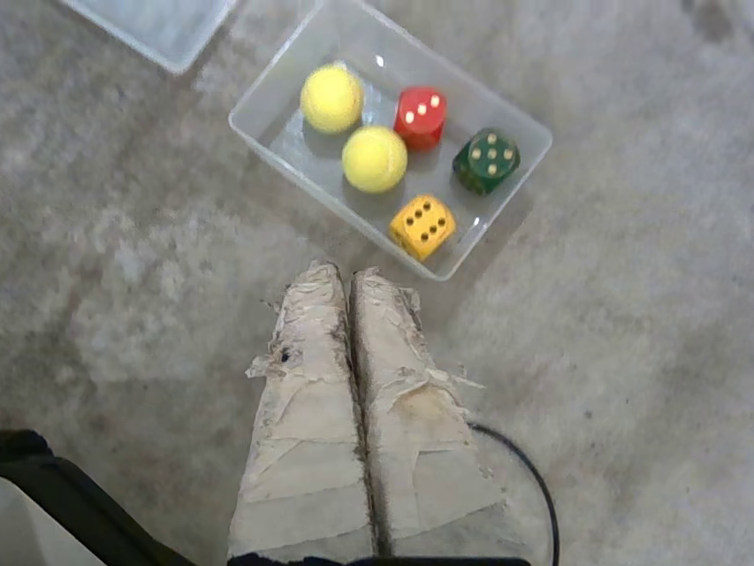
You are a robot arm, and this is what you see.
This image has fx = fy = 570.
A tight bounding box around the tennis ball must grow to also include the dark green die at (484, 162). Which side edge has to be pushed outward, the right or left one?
right
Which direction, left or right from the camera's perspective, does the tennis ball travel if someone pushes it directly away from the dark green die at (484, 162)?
left
